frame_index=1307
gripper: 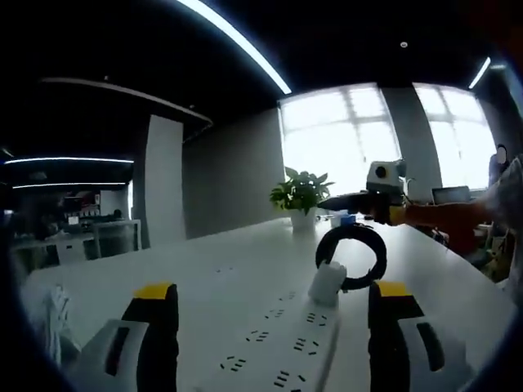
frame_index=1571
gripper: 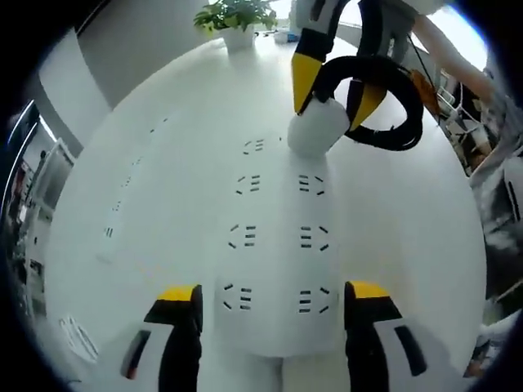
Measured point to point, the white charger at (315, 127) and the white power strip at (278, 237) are 0.1 m apart.
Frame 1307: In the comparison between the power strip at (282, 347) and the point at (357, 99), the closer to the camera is the power strip at (282, 347).
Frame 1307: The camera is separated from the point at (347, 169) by 2.1 m.
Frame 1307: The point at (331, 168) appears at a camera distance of 2.2 m.
